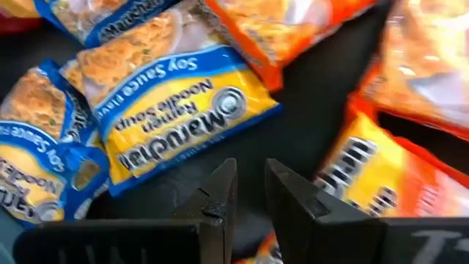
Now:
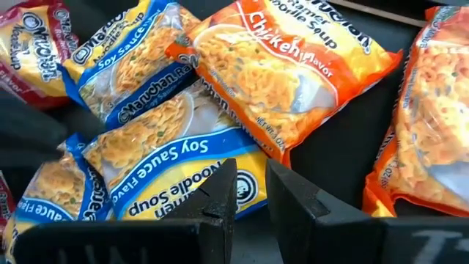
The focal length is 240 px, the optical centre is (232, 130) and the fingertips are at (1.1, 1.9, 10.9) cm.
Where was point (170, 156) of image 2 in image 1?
[157, 74]
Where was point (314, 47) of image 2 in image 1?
out of view
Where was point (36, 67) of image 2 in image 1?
out of view
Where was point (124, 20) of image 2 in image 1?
out of view
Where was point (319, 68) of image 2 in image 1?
out of view
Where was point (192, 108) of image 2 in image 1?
[180, 25]
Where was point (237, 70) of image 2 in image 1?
out of view
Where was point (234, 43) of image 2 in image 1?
out of view
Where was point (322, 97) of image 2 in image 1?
[315, 12]
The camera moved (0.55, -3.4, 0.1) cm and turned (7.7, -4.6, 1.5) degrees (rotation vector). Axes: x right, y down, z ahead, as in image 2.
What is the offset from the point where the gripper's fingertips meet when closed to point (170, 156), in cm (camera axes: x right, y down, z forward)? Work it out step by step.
Same point in image 1: (157, 74)
Lens distortion: small
Corrected for the turn = (157, 74) rotated by (-7.7, 4.6, -1.5) degrees = (178, 110)
Shift in y = 110 - 156 = -46 px
Pixels from centre = 110 - 130 = -20 px
Depth = (focal length * move down - pixels from centre * move ahead) / shift = (240 * (-3.4) - (-20) * 0.1) / (-46) = (-816 - (-2)) / (-46) = -814 / (-46) = 17.7 cm
Right of the camera = (x - centre x) * depth / focal length = (170 - 232) * 17.7 / 240 = -4.6 cm
Down from the camera = (y - centre y) * depth / focal length = (156 - 130) * 17.7 / 240 = 1.9 cm
Offset = (right, down, depth) - fingertips = (-4.6, 1.9, 17.7) - (1.1, 1.9, 10.9) = (-5.7, 0.0, 6.8) cm
Between the fingers? no
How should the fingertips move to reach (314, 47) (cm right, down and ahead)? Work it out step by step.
Same point in image 1: out of view, so can't triangulate
Estimated depth ≈ 15.5 cm
Right of the camera = (x - centre x) * depth / focal length = (314 - 232) * 15.5 / 240 = 5.3 cm
Down from the camera = (y - centre y) * depth / focal length = (47 - 130) * 15.5 / 240 = -5.4 cm
Offset = (right, down, depth) - fingertips = (5.3, -5.4, 15.5) - (1.1, 1.9, 10.9) = (4.2, -7.3, 4.6) cm
Between the fingers? no
